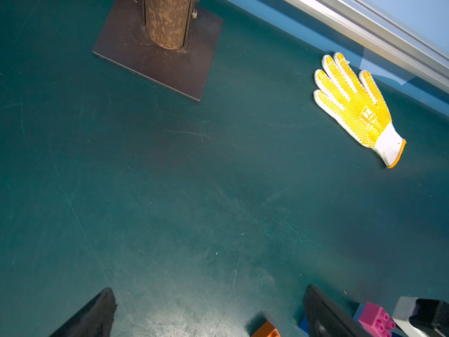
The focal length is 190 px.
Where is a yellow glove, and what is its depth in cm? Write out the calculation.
Location: (353, 104)
Edge pixels: (324, 71), (404, 145)
Size in pixels = √((404 − 324)² + (145 − 71)²) = 109 px
True size ≈ 20.4 cm
Distance from the camera = focal length × true size / size in pixels = 190 × 20.4 / 109 = 35.6 cm
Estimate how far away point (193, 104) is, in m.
0.268
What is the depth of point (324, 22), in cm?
29.7
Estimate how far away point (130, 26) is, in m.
0.260
